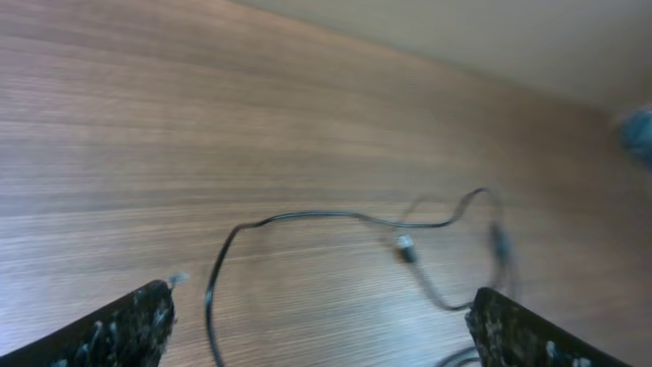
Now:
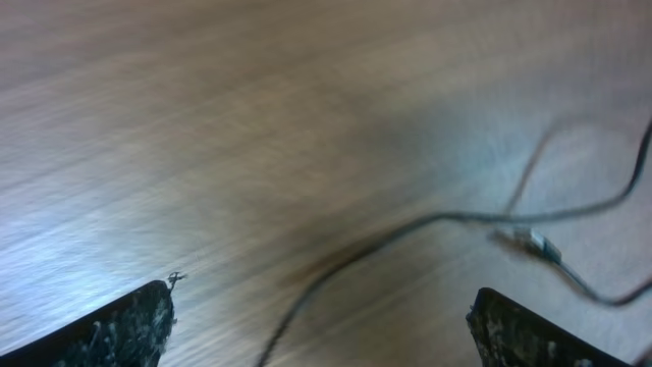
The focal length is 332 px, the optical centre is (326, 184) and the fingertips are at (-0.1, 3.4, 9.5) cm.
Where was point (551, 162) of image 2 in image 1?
[420, 214]
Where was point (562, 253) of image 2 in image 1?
[422, 262]
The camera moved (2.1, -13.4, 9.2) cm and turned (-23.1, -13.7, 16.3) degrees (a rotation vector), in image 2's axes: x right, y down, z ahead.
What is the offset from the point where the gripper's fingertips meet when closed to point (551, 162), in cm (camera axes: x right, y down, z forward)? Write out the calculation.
Match in image 1: (420, 214)
Lens distortion: small
Without the rotation = (420, 214) rotated by (23.1, 13.7, -16.3) degrees = (509, 27)
Shift in y = 27 - 162 = -135 px
Pixels from centre = 27 - 184 = -157 px
Depth = (focal length * move down - pixels from centre * move ahead) / shift = (332 * (-13.4) - (-157) * 9.2) / (-135) = (-4448.8 - (-1444.4)) / (-135) = -3004.4 / (-135) = 22.3 cm
Right of the camera: about 15.3 cm
Down from the camera: about -1.5 cm
Offset = (right, down, depth) - fingertips = (15.3, -1.5, 22.3) - (-0.1, 3.4, 9.5) = (15.4, -4.9, 12.8) cm
Between the fingers? no
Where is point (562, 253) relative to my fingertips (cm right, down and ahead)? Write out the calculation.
Match in image 1: (422, 262)
Lens distortion: small
Without the rotation = (422, 262) rotated by (23.1, 13.7, -16.3) degrees = (518, 82)
Shift in y = 82 - 253 = -171 px
Pixels from centre = 82 - 184 = -102 px
Depth = (focal length * move down - pixels from centre * move ahead) / shift = (332 * (-13.4) - (-102) * 9.2) / (-171) = (-4448.8 - (-938.4)) / (-171) = -3510.4 / (-171) = 20.5 cm
Right of the camera: about 14.8 cm
Down from the camera: about 4.3 cm
Offset = (right, down, depth) - fingertips = (14.8, 4.3, 20.5) - (-0.1, 3.4, 9.5) = (14.9, 0.9, 11.0) cm
Between the fingers? no
